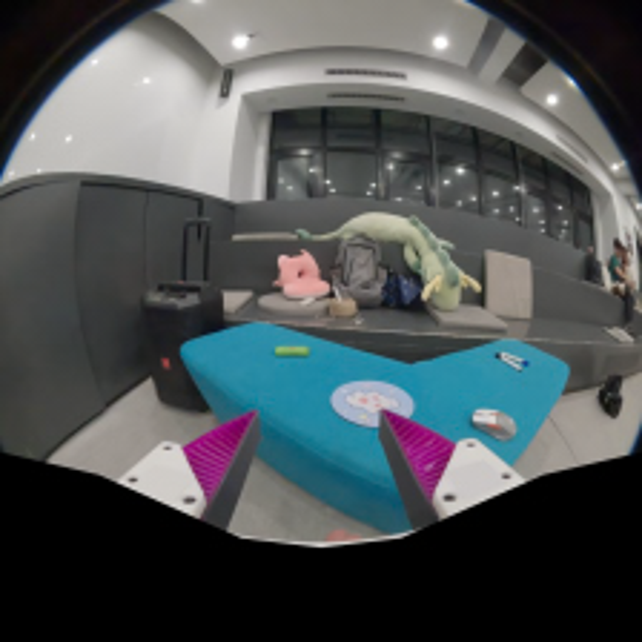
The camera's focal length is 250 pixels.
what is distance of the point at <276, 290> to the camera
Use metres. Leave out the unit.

1.76

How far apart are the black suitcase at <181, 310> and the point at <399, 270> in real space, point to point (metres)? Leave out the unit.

1.31

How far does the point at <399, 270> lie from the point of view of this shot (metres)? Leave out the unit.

1.58

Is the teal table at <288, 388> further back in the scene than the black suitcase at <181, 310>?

no

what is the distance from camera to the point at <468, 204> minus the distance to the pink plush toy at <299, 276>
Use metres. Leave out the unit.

1.01

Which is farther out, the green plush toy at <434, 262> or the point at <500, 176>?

point at <500, 176>

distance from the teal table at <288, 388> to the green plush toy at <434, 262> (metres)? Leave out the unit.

1.14

